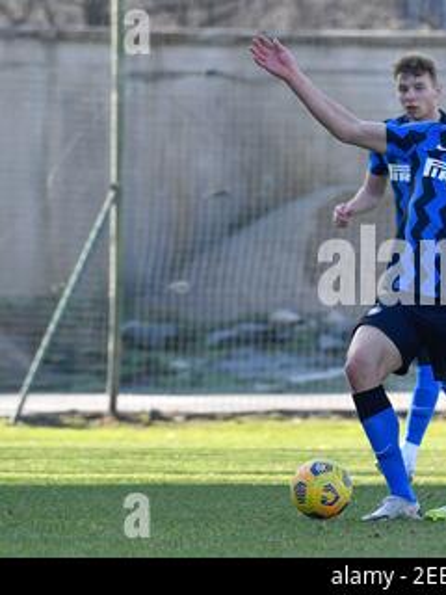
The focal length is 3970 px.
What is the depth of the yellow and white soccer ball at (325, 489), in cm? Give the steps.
Endpoints: (290, 489), (353, 489)
Actual size ≈ 28.2 cm
Size in the image = 353 − 290 = 63 px
Depth = focal length × actual size / size in the image = 3970 × 28.2 / 63 = 1777.0 cm
